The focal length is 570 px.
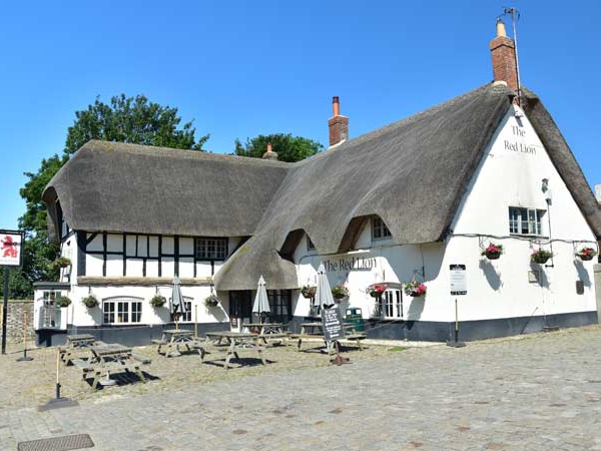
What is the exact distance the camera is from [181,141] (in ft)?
133

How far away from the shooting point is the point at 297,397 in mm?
8633

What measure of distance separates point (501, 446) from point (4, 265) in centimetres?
1824

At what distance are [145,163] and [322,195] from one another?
835 centimetres

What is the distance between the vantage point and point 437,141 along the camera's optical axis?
16.8 meters

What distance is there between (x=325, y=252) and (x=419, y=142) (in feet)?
15.0

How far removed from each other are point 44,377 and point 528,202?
14.2m

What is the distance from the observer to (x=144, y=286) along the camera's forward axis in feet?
67.6

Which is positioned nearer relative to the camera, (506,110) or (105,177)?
(506,110)

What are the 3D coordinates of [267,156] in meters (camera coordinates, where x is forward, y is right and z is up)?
(31.89, -1.83, 3.85)

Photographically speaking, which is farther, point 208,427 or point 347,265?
point 347,265

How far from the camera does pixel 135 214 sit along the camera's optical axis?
20.7 metres

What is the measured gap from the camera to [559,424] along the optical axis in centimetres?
601

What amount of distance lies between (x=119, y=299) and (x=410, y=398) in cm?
1460

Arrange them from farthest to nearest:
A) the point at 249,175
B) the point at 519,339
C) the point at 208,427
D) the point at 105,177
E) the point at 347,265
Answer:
the point at 249,175, the point at 105,177, the point at 347,265, the point at 519,339, the point at 208,427

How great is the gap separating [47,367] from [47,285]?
651 cm

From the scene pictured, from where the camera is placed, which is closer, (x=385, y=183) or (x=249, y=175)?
(x=385, y=183)

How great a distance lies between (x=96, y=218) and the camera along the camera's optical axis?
19738 millimetres

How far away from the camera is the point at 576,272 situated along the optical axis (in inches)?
724

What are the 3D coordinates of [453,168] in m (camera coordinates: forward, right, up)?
(15.05, 4.04, 1.50)

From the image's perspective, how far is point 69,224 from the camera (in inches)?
764

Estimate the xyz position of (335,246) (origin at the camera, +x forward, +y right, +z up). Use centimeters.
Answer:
(1733, 105, -63)

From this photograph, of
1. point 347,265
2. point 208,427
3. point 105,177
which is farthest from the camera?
point 105,177
